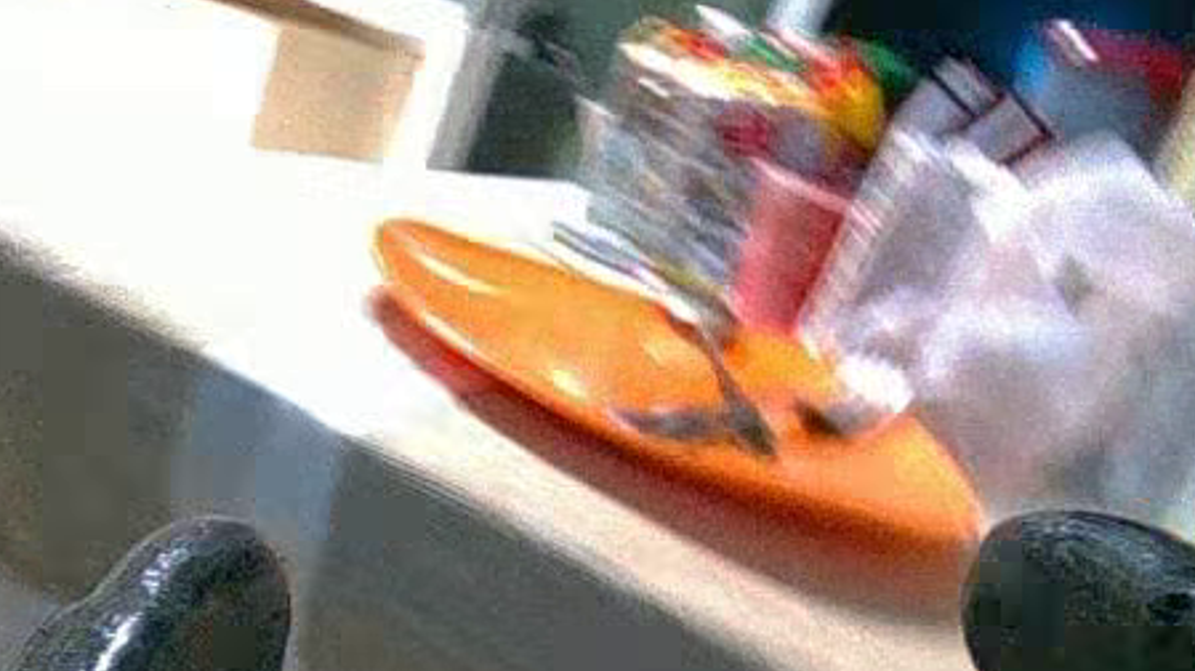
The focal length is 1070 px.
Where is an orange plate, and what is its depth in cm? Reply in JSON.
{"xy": [562, 352], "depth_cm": 39.1}
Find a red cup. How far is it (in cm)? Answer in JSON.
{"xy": [799, 211], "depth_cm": 55.7}
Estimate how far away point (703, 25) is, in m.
0.75
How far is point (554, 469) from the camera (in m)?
0.30
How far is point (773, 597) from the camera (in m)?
0.27
